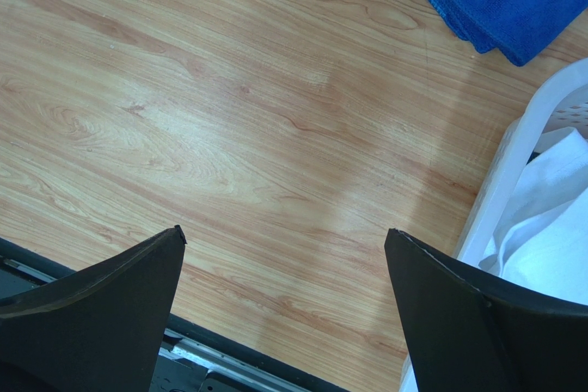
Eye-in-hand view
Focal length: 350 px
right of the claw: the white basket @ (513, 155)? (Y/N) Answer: Y
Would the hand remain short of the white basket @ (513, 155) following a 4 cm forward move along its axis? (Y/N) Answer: Y
